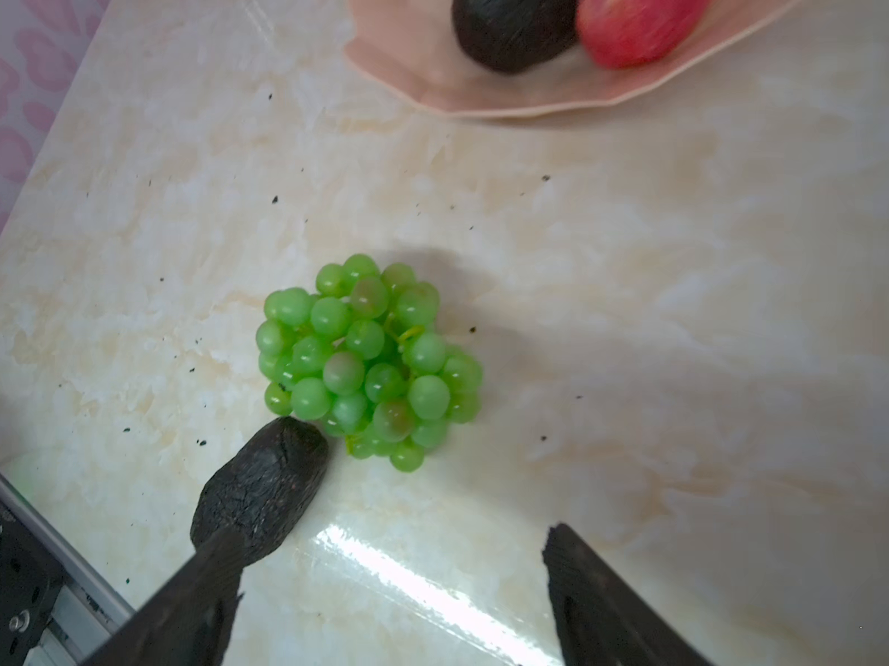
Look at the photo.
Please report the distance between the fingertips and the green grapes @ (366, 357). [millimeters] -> From the end effector fingertips to the green grapes @ (366, 357) it is 89 mm.
